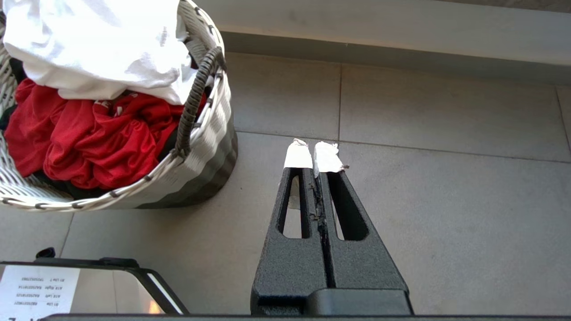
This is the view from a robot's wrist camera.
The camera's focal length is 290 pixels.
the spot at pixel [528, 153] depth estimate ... 74.3 cm
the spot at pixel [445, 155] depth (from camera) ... 73.3 cm
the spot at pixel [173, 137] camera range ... 38.2 cm
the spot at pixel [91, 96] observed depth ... 34.6 cm
